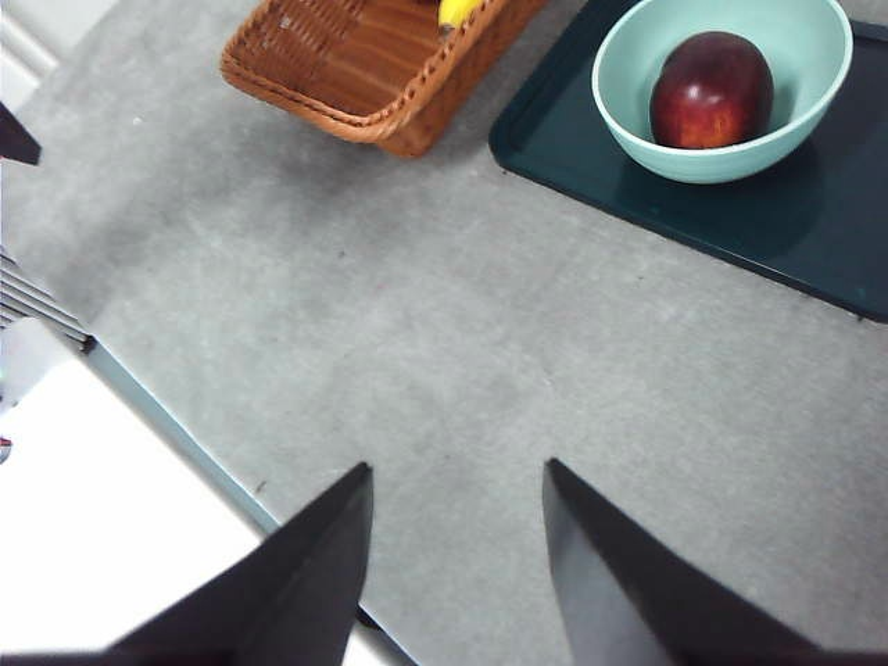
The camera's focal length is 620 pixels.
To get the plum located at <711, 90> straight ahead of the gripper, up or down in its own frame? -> Up
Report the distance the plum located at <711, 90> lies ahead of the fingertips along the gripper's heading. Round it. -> About 22 centimeters
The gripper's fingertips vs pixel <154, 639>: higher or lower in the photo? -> Higher
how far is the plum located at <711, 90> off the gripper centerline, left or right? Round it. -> 12 centimeters right
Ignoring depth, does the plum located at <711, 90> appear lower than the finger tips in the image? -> No
